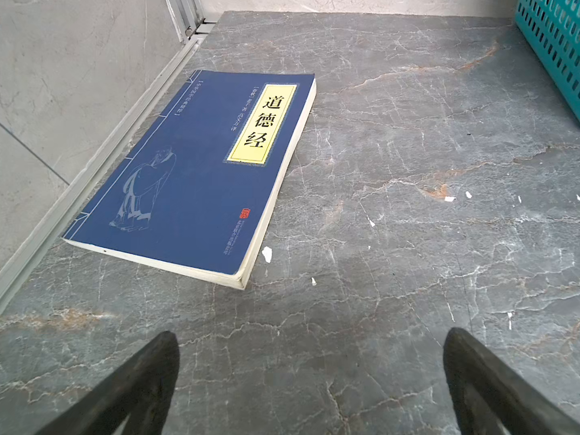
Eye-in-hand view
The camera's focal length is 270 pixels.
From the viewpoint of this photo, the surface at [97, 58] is 28.8 cm away.
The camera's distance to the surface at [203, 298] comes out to 16.7 cm.
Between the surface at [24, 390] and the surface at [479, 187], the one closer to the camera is the surface at [24, 390].
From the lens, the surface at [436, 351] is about 13.6 cm away.
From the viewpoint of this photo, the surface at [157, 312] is 16.6 cm away.
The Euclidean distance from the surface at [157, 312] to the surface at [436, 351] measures 15.4 cm.
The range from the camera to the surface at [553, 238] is 15.7 cm.
